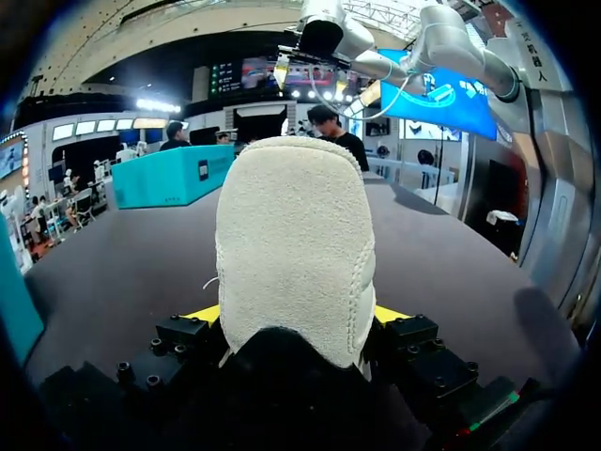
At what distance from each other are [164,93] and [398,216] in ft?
22.712

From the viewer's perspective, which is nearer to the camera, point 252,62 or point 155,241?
point 155,241

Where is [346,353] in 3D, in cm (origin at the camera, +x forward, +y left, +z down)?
(6.0, -1.7, 4.4)

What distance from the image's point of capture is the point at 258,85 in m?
4.404

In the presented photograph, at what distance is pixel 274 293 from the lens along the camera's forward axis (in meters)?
0.062

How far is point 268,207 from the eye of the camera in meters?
0.060

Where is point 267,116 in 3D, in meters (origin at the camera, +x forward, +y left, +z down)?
(4.721, 0.855, -3.104)

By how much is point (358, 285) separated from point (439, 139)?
408.3cm

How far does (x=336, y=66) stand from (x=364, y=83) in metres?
6.232

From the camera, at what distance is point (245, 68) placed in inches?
160.87

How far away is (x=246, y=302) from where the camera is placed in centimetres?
6.4

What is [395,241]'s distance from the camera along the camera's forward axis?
0.865 feet

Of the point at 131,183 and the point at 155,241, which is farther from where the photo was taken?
the point at 131,183

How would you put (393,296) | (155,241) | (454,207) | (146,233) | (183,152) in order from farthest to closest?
(454,207) > (183,152) > (146,233) > (155,241) > (393,296)

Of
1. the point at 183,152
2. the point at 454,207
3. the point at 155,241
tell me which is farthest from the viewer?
the point at 454,207

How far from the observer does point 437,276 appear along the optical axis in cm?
18.0

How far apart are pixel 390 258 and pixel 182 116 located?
21.857 ft

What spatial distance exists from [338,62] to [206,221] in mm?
383

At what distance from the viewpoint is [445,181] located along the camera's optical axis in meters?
2.023

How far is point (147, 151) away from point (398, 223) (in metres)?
6.590

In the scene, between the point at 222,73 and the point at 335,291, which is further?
the point at 222,73

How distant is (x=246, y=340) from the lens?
6.4 centimetres

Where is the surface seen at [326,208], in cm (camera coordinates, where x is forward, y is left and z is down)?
(5.8, -0.8, -0.7)
